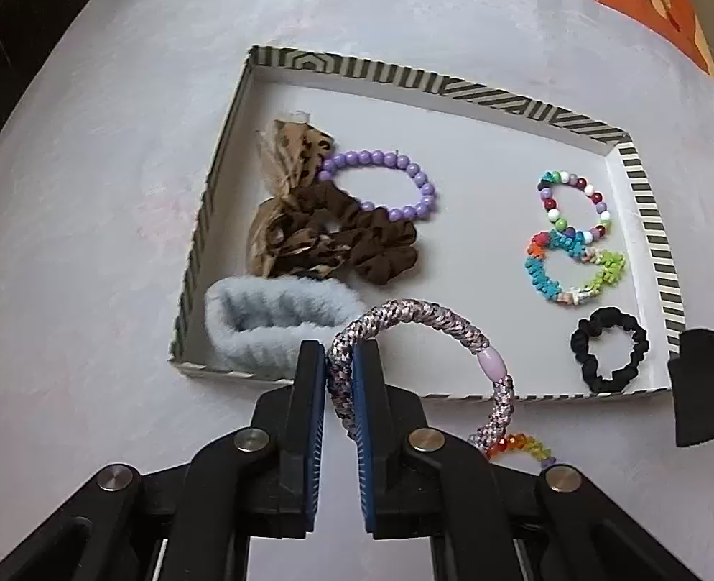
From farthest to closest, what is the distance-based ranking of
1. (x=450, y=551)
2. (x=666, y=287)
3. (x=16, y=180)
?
(x=666, y=287) > (x=16, y=180) > (x=450, y=551)

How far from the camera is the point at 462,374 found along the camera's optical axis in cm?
25.4

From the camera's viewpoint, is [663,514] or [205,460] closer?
[205,460]

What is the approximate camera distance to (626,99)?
1.190ft

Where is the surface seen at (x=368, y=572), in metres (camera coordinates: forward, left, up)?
(0.204, -0.007, -0.153)

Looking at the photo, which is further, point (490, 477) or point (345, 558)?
point (345, 558)

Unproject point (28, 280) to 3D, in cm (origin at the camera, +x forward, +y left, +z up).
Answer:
(21.8, 20.3, 0.0)

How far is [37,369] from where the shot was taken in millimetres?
203

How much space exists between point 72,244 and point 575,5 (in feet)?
1.637

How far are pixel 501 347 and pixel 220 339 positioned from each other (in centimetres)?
16.9

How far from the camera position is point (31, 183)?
23.8 cm

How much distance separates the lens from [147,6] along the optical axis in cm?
30.4

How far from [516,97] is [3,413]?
1.369ft

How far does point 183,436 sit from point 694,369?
0.830ft

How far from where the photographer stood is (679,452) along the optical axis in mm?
264

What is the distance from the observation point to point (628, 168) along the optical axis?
0.325 m

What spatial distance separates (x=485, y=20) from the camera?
0.335m

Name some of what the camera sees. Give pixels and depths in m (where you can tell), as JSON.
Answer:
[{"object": "purple bead bracelet", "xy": [391, 183]}, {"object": "tray", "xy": [399, 75], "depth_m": 0.298}, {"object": "grey fuzzy band", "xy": [269, 319]}, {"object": "table", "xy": [54, 262], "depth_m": 0.227}, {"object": "black scrunchie", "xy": [610, 348], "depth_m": 0.281}, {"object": "brown scrunchie", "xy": [341, 240]}]
